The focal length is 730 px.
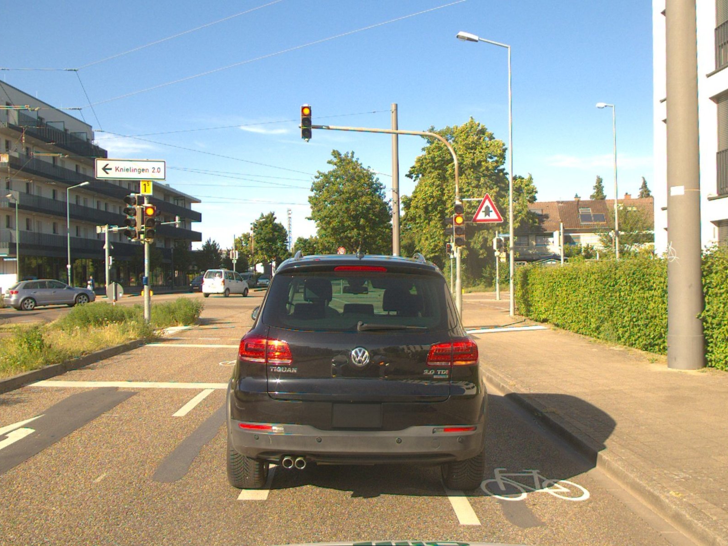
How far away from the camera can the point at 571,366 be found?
11.2 m

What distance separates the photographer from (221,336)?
59.4 feet

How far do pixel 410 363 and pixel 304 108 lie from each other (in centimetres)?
1545

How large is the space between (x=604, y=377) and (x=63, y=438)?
269 inches

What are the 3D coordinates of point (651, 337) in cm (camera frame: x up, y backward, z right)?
(-109, -1311, 515)

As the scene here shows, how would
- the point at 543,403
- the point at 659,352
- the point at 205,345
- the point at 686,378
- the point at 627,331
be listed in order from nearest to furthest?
1. the point at 543,403
2. the point at 686,378
3. the point at 659,352
4. the point at 627,331
5. the point at 205,345

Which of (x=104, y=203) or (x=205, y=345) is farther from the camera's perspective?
(x=104, y=203)

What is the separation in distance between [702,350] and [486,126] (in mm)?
43203

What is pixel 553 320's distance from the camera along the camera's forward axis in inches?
765

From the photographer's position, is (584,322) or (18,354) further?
(584,322)

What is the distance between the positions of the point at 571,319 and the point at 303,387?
14222mm

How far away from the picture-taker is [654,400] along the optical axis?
8225 mm

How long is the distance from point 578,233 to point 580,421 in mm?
67974

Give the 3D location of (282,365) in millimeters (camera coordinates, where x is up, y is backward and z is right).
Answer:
(-568, -4773, -528)

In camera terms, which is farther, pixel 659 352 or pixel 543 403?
pixel 659 352

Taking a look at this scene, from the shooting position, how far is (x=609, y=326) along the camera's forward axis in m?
14.7

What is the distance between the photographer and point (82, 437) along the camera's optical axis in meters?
6.94

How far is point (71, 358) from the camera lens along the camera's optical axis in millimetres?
11703

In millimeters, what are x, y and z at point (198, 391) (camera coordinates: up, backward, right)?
(-1478, -9649, -2169)

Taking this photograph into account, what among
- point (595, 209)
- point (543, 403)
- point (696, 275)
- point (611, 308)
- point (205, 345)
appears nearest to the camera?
point (543, 403)

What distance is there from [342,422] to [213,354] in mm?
9817

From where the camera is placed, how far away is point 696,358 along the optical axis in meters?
10.6

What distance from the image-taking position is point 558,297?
61.9 ft
